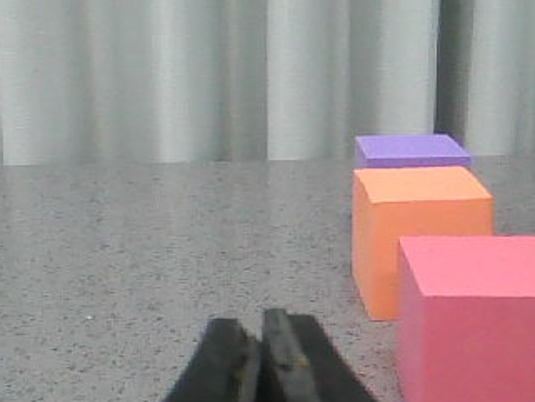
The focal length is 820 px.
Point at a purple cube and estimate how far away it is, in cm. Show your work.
Location: (429, 147)
Edge pixels: (355, 152), (463, 149)
Size in the image = √((463 - 355)² + (152 - 149)²) = 108 px
Physical size ≈ 6.4 cm
Distance = focal length · physical size / size in the image = 820 · 6.4 / 108 = 48.6 cm
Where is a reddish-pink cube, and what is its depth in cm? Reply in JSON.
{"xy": [499, 312], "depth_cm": 28.4}
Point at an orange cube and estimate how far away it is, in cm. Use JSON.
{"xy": [425, 201], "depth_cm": 38.9}
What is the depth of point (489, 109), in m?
0.72
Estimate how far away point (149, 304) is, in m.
0.43
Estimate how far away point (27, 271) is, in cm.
47.9
